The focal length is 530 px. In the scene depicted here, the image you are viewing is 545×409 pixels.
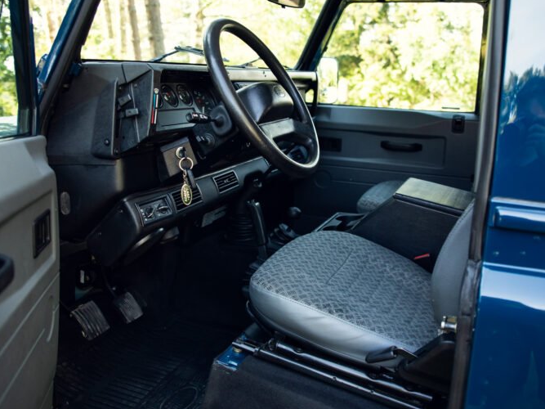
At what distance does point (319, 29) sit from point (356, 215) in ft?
4.53

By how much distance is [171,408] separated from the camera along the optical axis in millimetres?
1963

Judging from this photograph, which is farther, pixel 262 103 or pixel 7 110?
pixel 262 103

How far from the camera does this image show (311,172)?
75.7 inches

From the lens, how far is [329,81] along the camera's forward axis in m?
3.55

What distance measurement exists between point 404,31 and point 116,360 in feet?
16.1

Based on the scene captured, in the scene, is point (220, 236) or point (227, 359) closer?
point (227, 359)

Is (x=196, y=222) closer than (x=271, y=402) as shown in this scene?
No

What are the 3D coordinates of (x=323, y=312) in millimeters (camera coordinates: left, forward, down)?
(-142, 1503, 301)

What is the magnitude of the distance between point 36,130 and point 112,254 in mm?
639

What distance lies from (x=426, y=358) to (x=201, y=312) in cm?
159

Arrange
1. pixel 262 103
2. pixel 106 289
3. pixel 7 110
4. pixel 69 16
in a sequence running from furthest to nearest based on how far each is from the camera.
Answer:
pixel 106 289
pixel 262 103
pixel 69 16
pixel 7 110

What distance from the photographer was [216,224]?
8.67 feet

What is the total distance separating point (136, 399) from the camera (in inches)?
78.8

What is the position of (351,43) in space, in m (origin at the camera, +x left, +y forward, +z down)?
(-0.84, 5.56, -1.70)

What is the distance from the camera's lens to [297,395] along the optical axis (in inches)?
59.6

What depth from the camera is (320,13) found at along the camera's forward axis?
3434 millimetres

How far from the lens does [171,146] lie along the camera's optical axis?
1955 millimetres

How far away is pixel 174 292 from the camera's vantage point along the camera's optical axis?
268cm

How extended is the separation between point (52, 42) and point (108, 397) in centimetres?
127

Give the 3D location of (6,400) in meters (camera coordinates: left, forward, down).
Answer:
(0.52, 1.06, 0.38)

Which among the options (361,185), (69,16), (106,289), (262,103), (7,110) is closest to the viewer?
(7,110)

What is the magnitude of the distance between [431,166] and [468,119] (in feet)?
1.16
